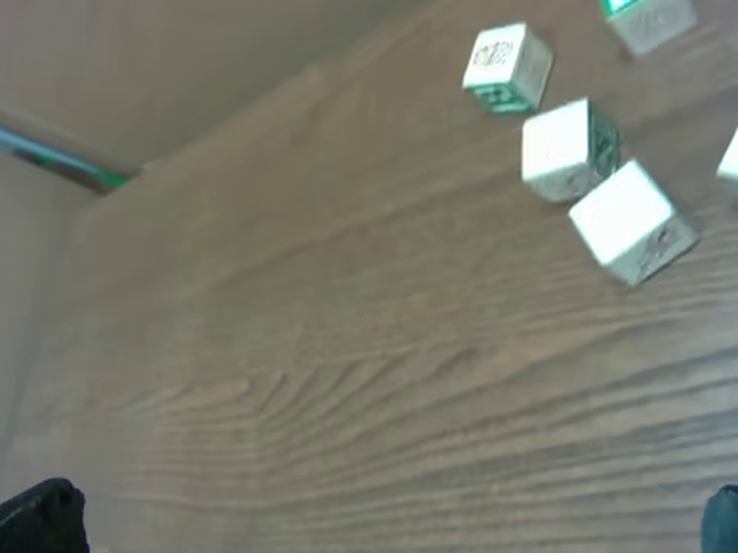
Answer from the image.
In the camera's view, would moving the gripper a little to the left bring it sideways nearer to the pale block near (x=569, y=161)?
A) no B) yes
A) no

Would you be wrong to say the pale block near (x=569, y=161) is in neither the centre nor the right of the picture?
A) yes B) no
A) yes

